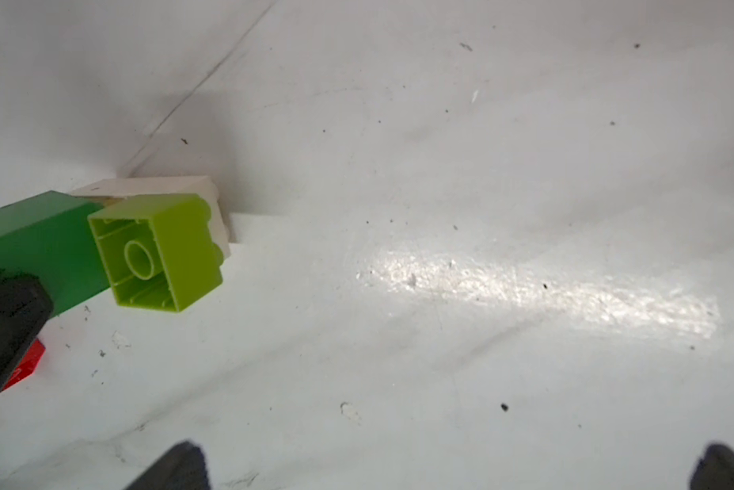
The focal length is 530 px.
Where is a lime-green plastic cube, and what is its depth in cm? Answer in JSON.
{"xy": [160, 258], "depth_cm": 16.5}
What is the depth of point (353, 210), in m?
0.182
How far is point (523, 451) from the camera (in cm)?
18.5
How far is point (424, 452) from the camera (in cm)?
20.4
